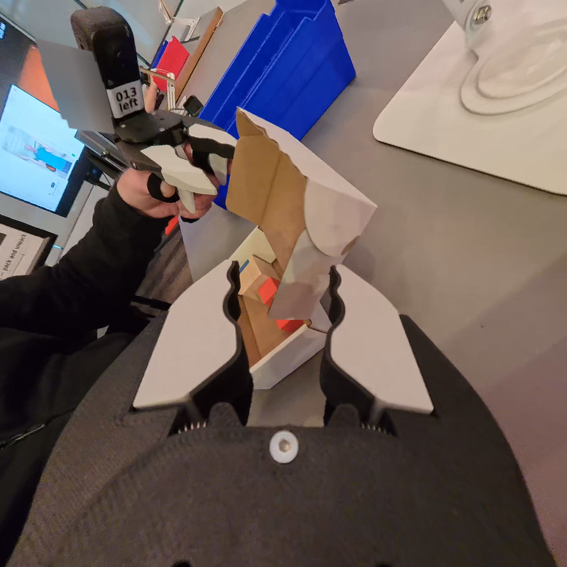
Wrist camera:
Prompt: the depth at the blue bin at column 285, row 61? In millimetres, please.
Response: Roughly 300 mm from the viewpoint.

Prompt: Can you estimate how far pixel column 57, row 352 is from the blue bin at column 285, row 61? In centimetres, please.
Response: Somewhere around 50.9 cm.

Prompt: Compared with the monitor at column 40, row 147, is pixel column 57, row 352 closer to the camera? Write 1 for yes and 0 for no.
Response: 1

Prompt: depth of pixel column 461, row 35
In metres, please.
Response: Close to 0.243 m.

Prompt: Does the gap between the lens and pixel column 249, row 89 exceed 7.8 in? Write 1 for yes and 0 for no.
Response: 1

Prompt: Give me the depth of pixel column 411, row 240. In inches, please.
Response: It's about 8.5 in away.

